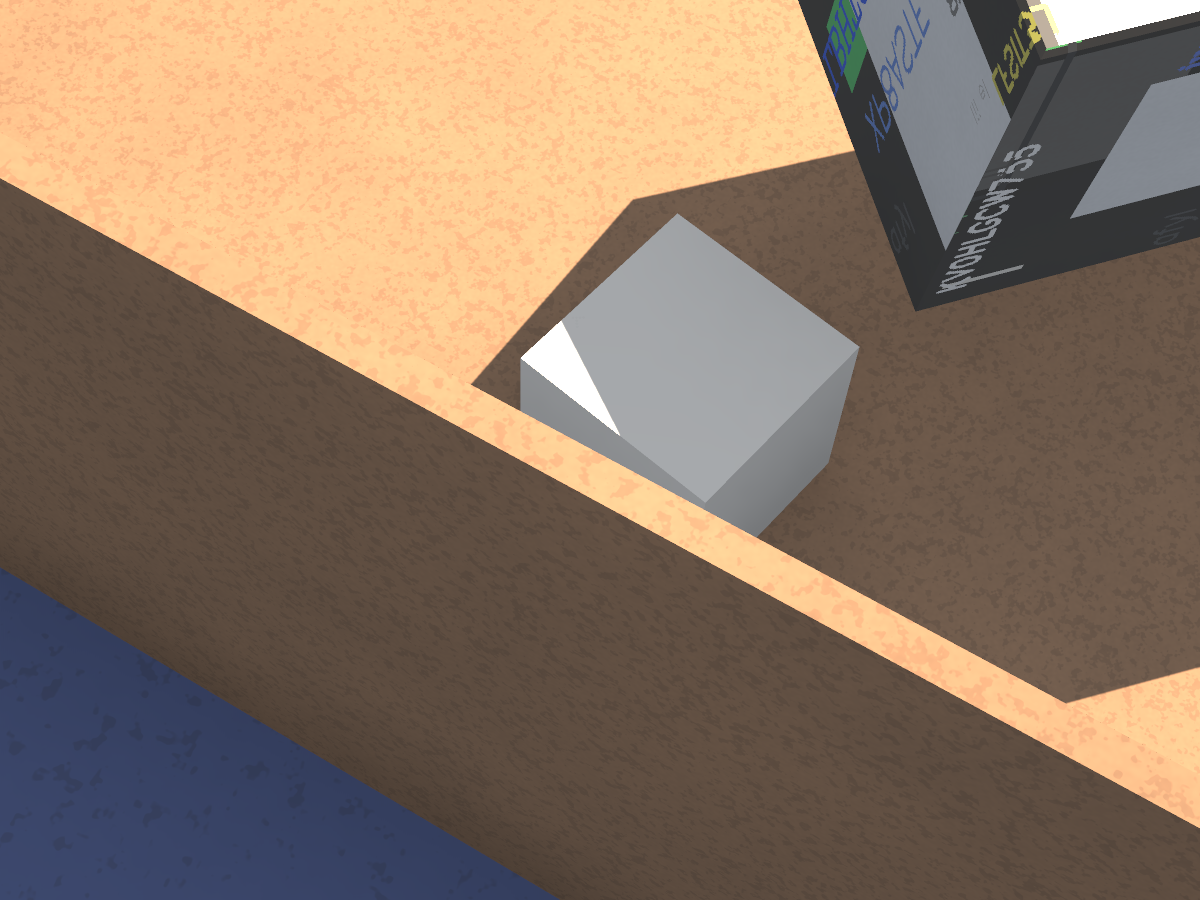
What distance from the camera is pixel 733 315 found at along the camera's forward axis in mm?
301

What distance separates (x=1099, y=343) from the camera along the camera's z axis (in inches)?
13.43

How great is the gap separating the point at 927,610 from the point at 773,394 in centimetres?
4.6

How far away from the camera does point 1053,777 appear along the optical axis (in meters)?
0.185

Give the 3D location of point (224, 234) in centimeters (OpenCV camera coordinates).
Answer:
(-6.1, -3.5, 34.5)

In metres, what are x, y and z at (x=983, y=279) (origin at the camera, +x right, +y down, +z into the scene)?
(0.055, -0.024, 0.302)

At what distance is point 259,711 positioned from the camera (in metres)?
0.303

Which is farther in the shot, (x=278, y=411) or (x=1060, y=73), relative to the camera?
(x=1060, y=73)

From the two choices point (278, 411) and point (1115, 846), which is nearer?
point (1115, 846)

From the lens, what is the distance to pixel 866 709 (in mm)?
195

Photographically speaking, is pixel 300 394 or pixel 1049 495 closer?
pixel 300 394

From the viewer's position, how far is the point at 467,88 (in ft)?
1.188

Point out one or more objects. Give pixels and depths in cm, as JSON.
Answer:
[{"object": "cube", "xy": [696, 378], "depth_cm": 29.5}]

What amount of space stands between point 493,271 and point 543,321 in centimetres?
1.3

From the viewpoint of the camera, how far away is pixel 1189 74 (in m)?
0.255

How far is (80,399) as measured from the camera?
0.796 feet

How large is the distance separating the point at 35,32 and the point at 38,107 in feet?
0.054
